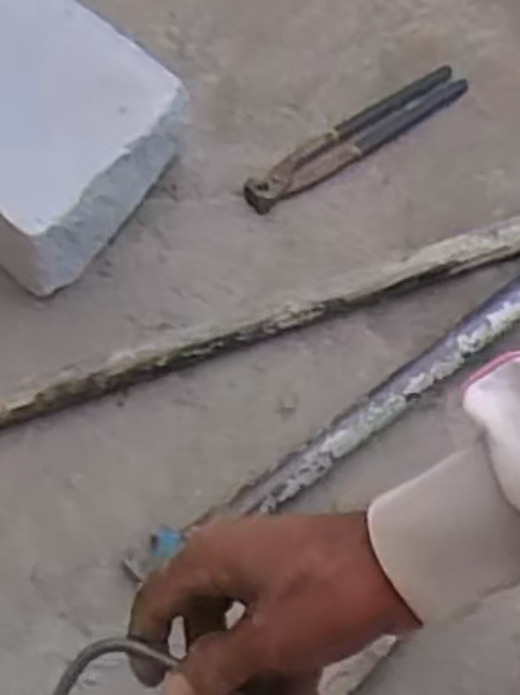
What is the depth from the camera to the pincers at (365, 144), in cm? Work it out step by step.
Opposite edges: (246, 202), (457, 79)
Physical span across the view ≈ 22.8 cm
Span in pixels = √((457 - 246)² + (202 - 79)²) = 244 px
Focal length ≈ 1030 px
Depth = focal length · physical span / span in pixels = 1030 · 22.8 / 244 = 96.2 cm
